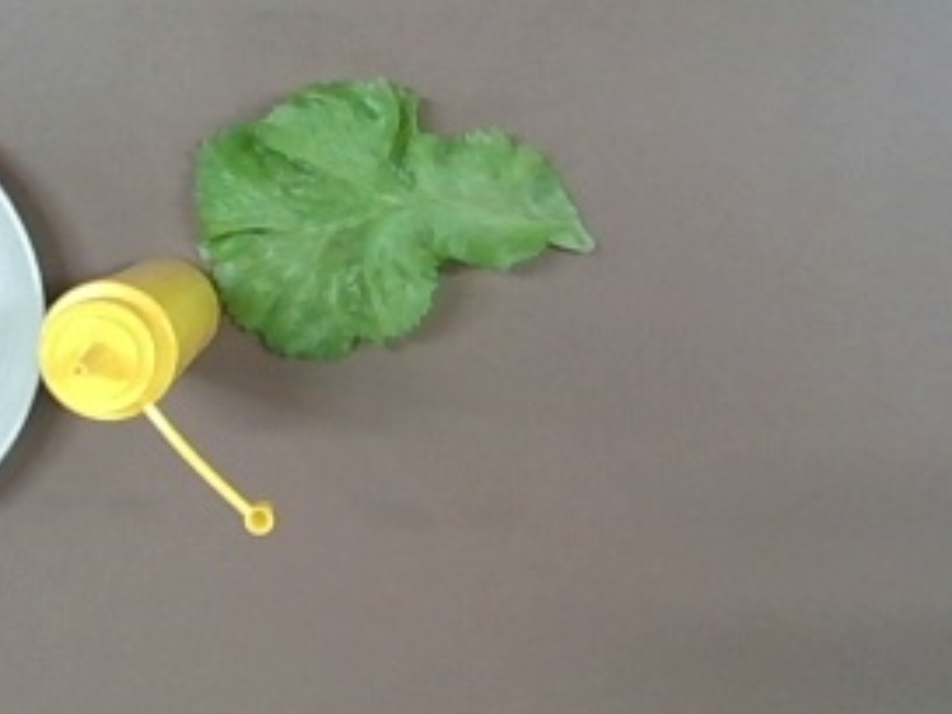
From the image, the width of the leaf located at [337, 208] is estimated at 14.2 centimeters.
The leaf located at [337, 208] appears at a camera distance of 58.3 centimeters.
